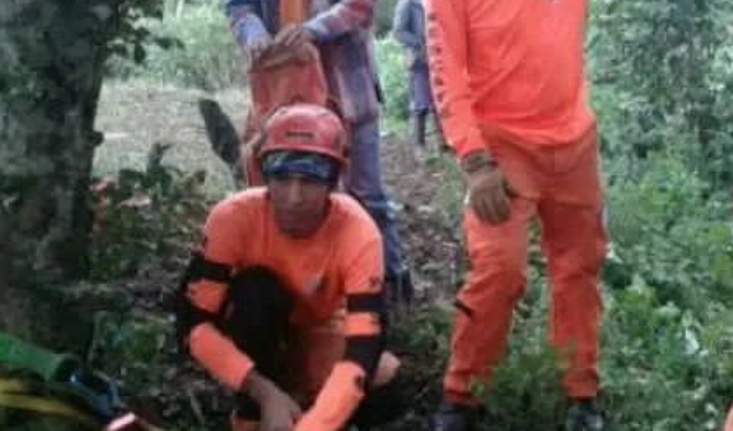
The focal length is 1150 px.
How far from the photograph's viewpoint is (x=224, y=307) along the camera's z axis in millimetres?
3077

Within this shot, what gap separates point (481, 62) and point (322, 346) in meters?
0.91

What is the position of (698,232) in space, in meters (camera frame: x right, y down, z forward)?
(0.89, 0.05, 3.03)

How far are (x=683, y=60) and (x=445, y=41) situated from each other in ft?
2.38

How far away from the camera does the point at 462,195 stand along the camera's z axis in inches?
168

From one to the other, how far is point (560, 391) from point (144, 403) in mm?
1098

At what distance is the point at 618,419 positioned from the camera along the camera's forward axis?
3.00 meters

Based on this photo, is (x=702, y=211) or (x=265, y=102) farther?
(x=265, y=102)

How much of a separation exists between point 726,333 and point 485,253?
2.27 ft

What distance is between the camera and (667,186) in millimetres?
3160

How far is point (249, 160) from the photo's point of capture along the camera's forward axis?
3428 mm

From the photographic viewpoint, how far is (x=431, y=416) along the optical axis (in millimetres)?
3311

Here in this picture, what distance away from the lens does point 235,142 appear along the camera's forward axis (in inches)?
145

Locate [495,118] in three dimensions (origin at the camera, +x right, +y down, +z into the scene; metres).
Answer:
(0.36, -0.27, 3.16)

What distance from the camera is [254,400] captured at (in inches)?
117

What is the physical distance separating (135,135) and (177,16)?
0.67 metres

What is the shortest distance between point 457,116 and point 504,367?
71cm

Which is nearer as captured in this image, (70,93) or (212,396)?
(70,93)

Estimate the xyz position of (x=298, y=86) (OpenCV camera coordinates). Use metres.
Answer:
(-0.21, -0.41, 3.65)

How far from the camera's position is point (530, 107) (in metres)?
3.11
